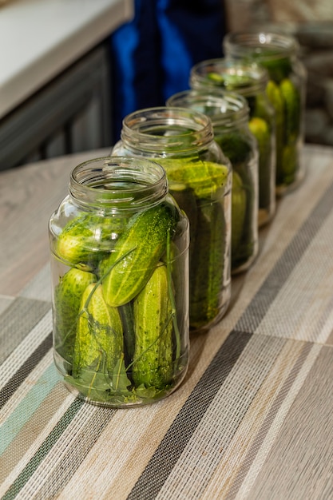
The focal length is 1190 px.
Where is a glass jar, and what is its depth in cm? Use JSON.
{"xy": [120, 284], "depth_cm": 94.1}
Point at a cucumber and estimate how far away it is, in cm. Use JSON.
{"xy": [207, 265], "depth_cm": 107.8}
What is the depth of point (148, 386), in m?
0.99
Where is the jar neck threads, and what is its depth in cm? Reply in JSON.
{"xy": [118, 184], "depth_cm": 99.7}
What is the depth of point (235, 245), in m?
1.19
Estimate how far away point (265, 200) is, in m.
1.29
